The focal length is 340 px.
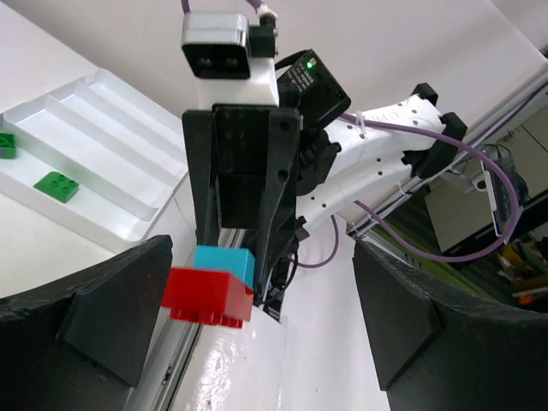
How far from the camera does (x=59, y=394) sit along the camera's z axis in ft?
0.249

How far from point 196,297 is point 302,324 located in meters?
0.516

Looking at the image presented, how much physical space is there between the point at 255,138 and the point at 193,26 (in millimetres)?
81

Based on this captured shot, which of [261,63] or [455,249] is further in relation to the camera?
[455,249]

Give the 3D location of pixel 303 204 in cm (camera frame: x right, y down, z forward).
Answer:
(4.7, -0.7, 53.7)

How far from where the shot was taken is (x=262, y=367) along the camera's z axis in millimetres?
521

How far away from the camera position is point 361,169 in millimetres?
518

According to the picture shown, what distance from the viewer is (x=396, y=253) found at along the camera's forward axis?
1009mm

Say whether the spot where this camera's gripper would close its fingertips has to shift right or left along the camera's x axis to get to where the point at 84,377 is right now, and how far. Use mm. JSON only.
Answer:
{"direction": "left", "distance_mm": 42}

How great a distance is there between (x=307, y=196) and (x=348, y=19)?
14.36 inches

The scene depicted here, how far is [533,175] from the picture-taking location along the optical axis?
312.9 cm

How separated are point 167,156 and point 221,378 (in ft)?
1.423

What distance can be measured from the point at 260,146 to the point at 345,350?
1.755 ft

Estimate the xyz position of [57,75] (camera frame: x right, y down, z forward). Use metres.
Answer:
(-0.424, -0.261, 0.653)

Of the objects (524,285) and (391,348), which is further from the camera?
(524,285)

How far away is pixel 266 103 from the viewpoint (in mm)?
244

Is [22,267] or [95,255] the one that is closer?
[22,267]

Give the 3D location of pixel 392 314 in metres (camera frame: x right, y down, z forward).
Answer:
(0.035, 0.032, 0.100)

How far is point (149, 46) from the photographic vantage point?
73.6 cm

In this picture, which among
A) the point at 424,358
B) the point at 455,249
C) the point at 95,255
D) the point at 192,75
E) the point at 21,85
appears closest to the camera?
the point at 424,358

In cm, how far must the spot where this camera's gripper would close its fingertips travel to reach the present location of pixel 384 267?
5.9

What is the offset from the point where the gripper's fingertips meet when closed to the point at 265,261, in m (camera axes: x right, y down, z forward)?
(0.000, 0.017, 0.064)

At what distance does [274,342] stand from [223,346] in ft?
0.326

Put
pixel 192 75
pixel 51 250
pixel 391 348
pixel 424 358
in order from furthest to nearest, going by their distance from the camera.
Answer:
pixel 192 75 > pixel 51 250 > pixel 391 348 > pixel 424 358

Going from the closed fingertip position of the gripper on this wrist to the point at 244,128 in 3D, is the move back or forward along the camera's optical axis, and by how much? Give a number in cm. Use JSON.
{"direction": "forward", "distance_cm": 9.2}

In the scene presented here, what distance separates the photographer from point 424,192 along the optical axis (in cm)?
428.8

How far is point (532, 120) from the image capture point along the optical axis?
3.413 m
